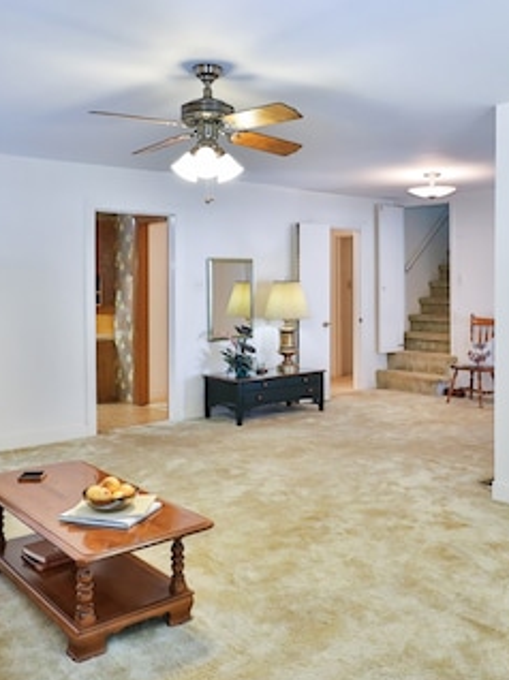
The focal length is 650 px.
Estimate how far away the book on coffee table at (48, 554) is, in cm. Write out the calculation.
Edges: (20, 557), (69, 557)
Physical size: about 21.5 cm
Apparent size = 69 - 20 = 49 px
Distance from the camera = focal length * physical size / apparent size = 650 * 21.5 / 49 = 285.2 cm
